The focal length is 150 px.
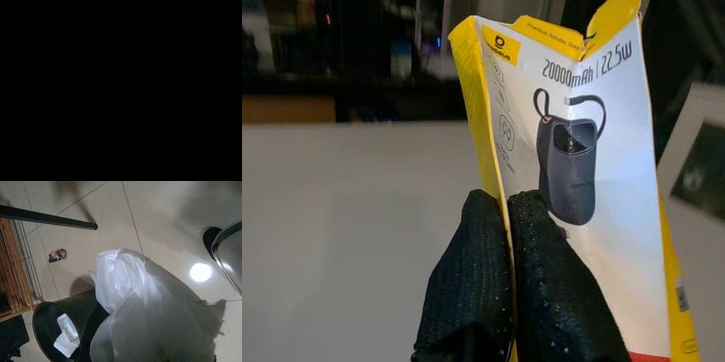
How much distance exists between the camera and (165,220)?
1.788 ft

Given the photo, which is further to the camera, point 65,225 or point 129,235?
point 129,235

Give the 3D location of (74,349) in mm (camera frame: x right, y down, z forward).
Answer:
(-204, 337, 654)

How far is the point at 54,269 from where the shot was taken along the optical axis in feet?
2.857

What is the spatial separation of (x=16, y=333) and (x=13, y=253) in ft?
1.890

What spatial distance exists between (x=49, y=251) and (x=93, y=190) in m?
0.429

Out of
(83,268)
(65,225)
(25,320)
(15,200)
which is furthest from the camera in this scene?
(25,320)

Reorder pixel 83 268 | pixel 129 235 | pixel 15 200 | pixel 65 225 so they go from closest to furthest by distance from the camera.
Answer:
1. pixel 65 225
2. pixel 129 235
3. pixel 83 268
4. pixel 15 200

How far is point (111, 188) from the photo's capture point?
2.005ft

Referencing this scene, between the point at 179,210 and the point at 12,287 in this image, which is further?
the point at 12,287

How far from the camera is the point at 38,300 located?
1012 mm

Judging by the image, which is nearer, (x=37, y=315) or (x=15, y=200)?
(x=37, y=315)

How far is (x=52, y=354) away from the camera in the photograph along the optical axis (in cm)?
66.5

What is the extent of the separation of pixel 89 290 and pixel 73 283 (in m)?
0.105

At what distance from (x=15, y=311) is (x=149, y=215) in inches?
37.28

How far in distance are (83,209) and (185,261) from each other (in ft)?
1.610

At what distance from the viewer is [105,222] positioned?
0.652 metres

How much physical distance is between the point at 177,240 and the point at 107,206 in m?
0.312

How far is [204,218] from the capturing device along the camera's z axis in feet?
1.613

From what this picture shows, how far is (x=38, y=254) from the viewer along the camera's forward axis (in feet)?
3.006

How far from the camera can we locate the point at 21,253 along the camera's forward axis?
1.005m

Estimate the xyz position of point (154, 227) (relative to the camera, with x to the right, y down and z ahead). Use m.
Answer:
(0.116, -0.160, 0.566)

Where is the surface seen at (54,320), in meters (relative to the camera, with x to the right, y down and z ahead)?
(-0.317, 0.231, 0.716)
